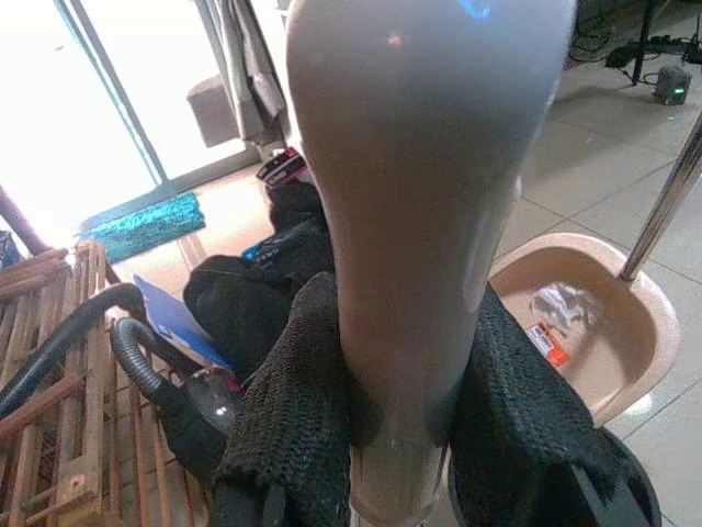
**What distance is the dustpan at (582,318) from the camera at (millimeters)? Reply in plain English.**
The estimated depth of the dustpan at (582,318) from the camera is 557 millimeters.

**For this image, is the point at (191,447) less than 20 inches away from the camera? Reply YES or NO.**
NO

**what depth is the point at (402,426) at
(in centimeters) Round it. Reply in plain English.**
In camera coordinates, the point at (402,426) has a depth of 7 centimeters.

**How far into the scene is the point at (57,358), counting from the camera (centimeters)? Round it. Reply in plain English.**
In this image, the depth of the point at (57,358) is roughly 61 centimeters.

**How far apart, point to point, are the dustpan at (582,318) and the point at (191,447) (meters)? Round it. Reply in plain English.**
The dustpan at (582,318) and the point at (191,447) are 0.58 meters apart.

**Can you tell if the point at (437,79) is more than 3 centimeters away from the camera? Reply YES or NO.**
YES

